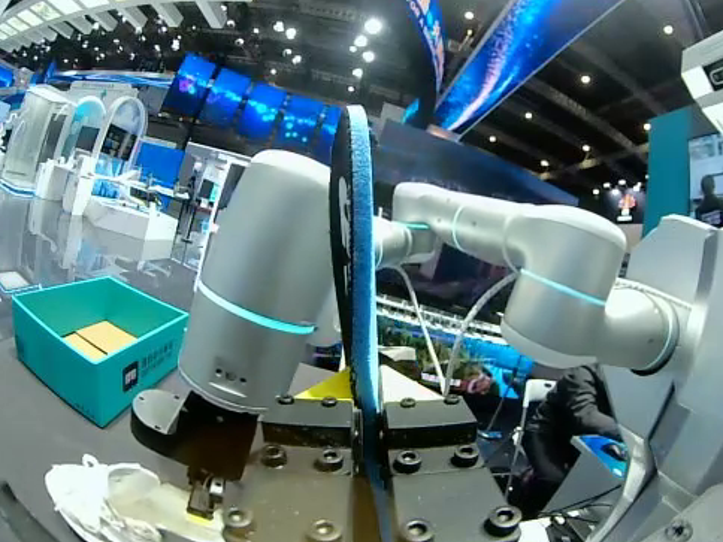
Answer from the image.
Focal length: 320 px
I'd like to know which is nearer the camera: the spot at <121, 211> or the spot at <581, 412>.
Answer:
spot at <581, 412>
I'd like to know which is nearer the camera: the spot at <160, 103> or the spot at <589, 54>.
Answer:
spot at <589, 54>
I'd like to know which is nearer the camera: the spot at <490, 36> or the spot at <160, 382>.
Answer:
spot at <160, 382>
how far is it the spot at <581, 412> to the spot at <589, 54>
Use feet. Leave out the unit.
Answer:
16.6
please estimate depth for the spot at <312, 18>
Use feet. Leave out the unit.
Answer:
13.3
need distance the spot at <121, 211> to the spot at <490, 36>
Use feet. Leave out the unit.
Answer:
20.6
